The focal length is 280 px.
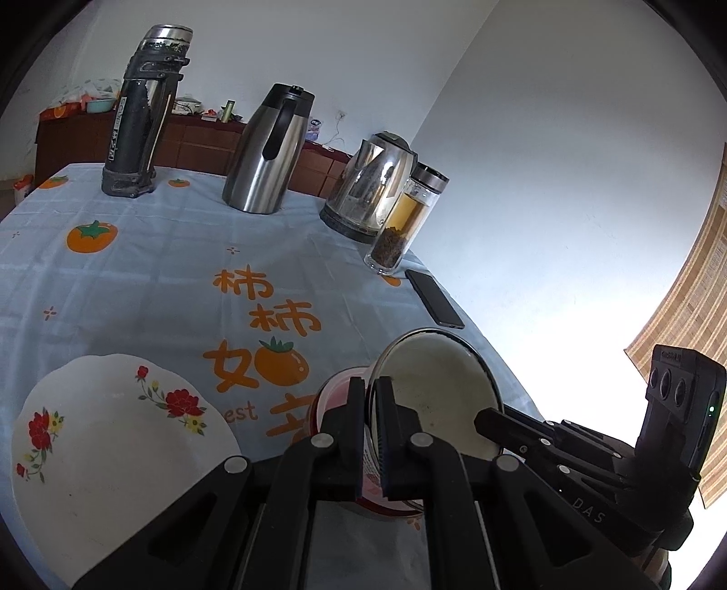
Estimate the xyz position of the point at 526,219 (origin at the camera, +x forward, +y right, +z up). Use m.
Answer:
(1.470, 0.995, 0.582)

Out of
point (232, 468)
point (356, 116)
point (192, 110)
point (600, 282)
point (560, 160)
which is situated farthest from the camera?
point (356, 116)

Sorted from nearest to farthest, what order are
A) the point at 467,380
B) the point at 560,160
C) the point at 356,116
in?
the point at 467,380 → the point at 560,160 → the point at 356,116

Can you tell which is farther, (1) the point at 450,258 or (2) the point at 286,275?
(1) the point at 450,258

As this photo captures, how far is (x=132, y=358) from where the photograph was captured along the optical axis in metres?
0.142

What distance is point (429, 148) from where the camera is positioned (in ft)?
7.380

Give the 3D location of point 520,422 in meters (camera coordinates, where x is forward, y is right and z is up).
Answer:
(0.145, 0.095, -0.068)

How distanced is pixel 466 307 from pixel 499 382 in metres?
1.511

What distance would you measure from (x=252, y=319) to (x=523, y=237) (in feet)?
5.559

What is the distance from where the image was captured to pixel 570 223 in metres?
1.226

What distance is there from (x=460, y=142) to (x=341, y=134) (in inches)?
42.21

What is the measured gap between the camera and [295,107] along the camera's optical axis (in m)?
0.357

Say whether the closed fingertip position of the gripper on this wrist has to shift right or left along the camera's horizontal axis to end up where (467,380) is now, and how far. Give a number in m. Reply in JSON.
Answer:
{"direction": "right", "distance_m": 0.068}

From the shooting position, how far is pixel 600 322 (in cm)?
107.7

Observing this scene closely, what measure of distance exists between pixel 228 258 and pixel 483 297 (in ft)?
5.543

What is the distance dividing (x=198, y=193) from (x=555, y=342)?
1.675 meters

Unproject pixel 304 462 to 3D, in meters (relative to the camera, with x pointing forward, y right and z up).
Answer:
(0.068, -0.017, -0.041)

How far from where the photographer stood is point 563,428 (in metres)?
0.146

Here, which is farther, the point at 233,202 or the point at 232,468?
the point at 233,202

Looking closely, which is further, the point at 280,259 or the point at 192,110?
the point at 192,110

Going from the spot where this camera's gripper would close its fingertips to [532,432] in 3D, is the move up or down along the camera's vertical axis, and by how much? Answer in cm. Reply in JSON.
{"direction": "down", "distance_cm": 3.7}

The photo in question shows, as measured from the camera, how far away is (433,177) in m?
0.423

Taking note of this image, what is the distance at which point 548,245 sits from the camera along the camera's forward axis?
4.429ft

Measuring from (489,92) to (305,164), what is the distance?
168.6 cm

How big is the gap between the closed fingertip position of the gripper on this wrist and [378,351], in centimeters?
22.0

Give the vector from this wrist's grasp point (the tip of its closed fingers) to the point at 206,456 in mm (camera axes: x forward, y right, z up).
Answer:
(6, -100, -56)

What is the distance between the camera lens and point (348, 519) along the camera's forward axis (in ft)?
0.568
